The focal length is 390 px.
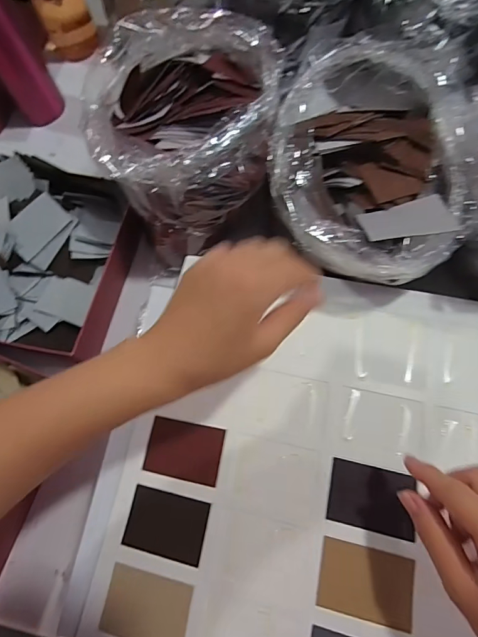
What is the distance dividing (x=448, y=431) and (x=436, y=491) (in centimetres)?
8.9

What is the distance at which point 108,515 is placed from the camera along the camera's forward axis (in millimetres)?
338

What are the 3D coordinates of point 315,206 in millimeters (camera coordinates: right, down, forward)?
(66, -98, 343)

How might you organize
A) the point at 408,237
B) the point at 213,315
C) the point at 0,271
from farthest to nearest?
the point at 0,271 → the point at 408,237 → the point at 213,315

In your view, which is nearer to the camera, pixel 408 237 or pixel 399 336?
pixel 408 237

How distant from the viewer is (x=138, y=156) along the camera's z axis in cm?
33.2

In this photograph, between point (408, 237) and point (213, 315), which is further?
point (408, 237)

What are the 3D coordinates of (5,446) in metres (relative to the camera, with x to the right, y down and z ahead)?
(-0.131, 0.071, 0.214)

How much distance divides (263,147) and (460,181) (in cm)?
17.1

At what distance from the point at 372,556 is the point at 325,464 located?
72 millimetres

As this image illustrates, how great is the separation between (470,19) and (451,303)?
30.6 centimetres

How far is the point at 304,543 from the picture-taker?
0.319 m

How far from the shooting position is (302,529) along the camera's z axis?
1.057 ft

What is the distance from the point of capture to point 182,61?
0.380m

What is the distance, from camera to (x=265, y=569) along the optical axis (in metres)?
0.314

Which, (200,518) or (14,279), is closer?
(200,518)

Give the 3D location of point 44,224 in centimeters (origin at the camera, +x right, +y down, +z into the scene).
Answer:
(-21.8, -10.6, 42.3)

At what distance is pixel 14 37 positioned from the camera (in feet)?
1.477

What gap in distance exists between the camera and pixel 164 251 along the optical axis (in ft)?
1.453

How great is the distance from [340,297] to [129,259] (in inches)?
9.74

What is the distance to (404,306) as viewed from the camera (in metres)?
0.382

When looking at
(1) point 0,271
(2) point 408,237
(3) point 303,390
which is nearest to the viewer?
(2) point 408,237

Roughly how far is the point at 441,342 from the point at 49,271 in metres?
0.406
